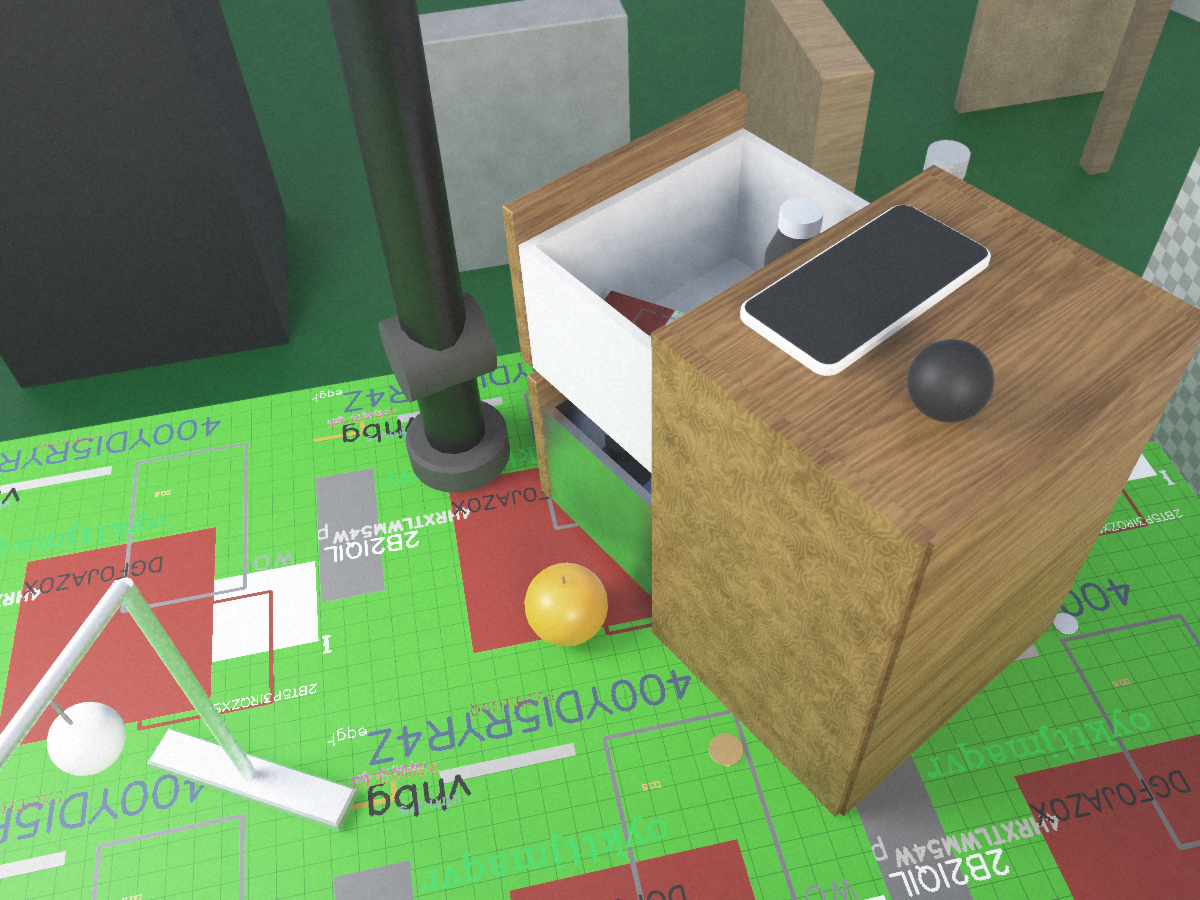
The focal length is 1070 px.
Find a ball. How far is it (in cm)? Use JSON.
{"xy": [86, 739], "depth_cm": 58.2}
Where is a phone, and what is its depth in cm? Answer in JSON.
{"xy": [864, 288], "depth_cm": 62.7}
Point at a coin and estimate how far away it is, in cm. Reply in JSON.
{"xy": [1065, 623], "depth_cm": 85.8}
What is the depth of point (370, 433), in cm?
102.4
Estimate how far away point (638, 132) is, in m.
2.760
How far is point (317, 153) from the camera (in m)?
2.754
